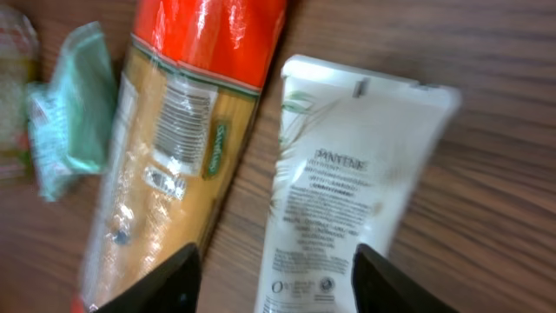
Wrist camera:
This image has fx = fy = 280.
lateral/vertical alignment correction for the barcode located at [184, 120]
A. 0.043 m to the left; 0.031 m up
B. 0.043 m to the right; 0.031 m down
C. 0.043 m to the right; 0.031 m up
D. 0.043 m to the left; 0.031 m down
Answer: A. 0.043 m to the left; 0.031 m up
Sideways move to line up with the green packet located at [72, 103], please.
A. 0.104 m to the right
B. 0.104 m to the left
Answer: B. 0.104 m to the left
How big a vertical shift, in the tool frame, aims the gripper at the green packet located at [72, 103]?
A. 0.036 m up
B. 0.036 m down
Answer: A. 0.036 m up
How far is the barcode located at [184, 120] in front of your fingers, counting only the direction they point?
A. 0.054 m
B. 0.011 m
C. 0.005 m
D. 0.025 m
Answer: A. 0.054 m
How far forward is the green packet located at [72, 103], measured from the fingertips along where the gripper points?
A. 0.035 m
B. 0.069 m
C. 0.025 m
D. 0.049 m
Answer: B. 0.069 m
